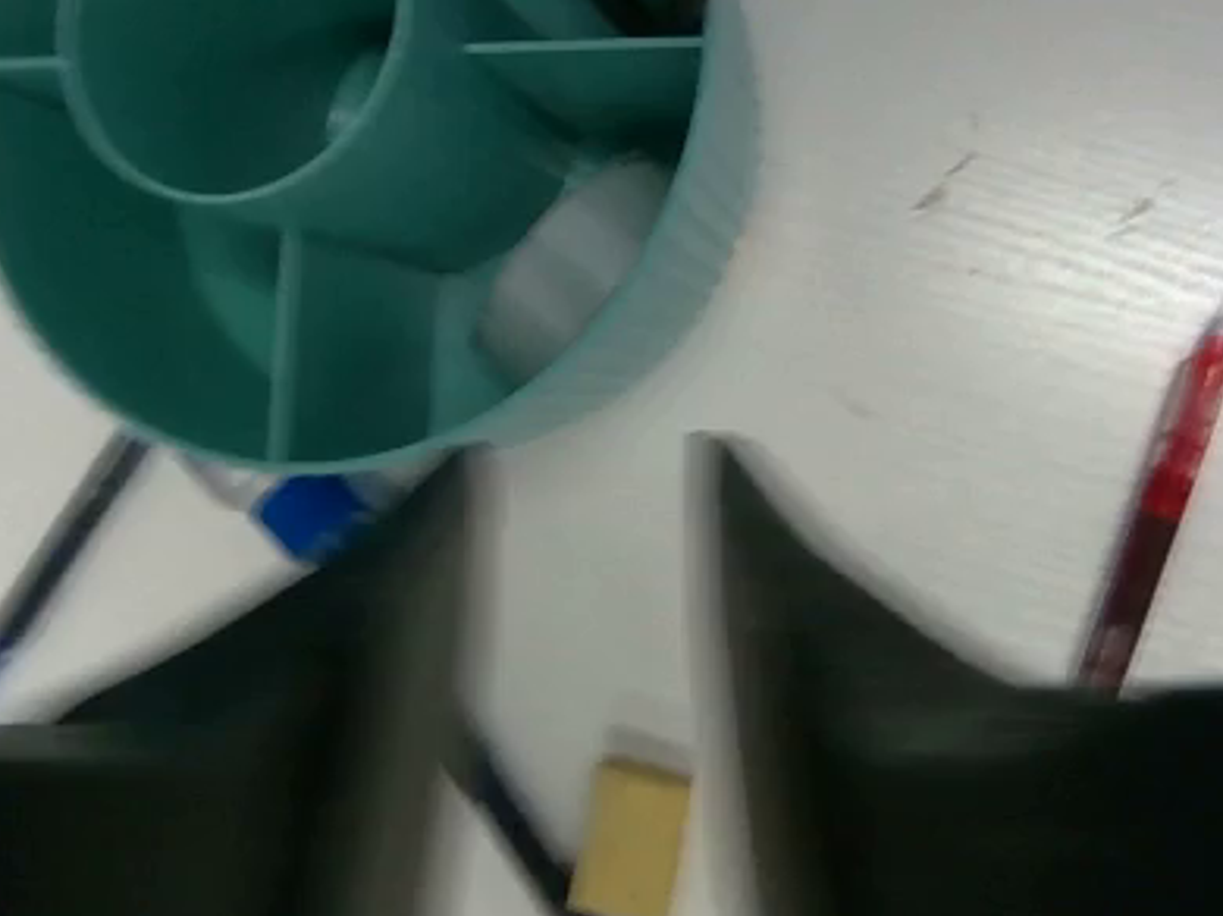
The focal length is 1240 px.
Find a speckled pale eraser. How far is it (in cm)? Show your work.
Position in the image: (622, 879)
Edges: (586, 832), (678, 852)
Apparent span = √((678 - 586)² + (852 - 832)²) = 94 px
Actual span ≈ 2.1 cm
Distance = focal length × actual span / apparent span = 1240 × 2.1 / 94 = 27.7 cm
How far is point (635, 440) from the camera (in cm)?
29.5
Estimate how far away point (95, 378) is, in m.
0.230
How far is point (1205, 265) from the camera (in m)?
0.268
